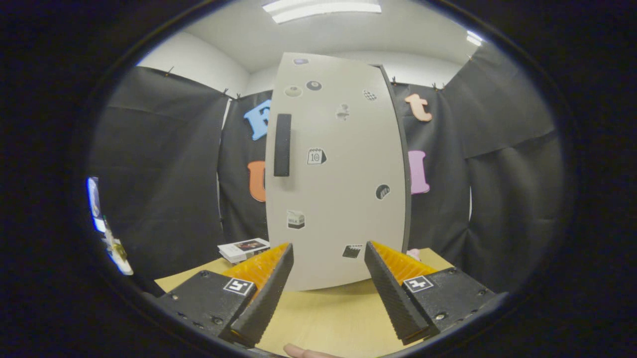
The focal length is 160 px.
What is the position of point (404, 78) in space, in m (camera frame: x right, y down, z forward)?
(0.714, -1.071, 0.978)

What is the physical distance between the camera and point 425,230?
0.902m

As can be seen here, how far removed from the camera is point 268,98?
105.6 centimetres

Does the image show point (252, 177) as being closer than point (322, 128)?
No

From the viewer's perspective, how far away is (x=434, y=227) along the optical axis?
0.889 m

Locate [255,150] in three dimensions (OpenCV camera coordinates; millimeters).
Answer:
(-465, -272, 1030)

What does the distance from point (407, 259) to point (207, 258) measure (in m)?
1.216

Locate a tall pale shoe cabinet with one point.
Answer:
(343, 198)

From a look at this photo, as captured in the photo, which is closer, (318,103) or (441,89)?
(318,103)

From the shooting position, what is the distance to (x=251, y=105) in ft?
3.556

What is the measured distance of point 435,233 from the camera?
882mm

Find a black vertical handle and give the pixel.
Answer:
(282, 145)

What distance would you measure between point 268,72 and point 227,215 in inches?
78.29

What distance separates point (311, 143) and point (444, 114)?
1.237m

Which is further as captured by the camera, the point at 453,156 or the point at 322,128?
the point at 453,156

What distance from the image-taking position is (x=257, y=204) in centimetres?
100.1

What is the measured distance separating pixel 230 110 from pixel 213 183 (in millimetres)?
738

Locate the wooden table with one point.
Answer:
[323, 318]

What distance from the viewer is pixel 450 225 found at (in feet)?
2.793

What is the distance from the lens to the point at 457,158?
0.853 m
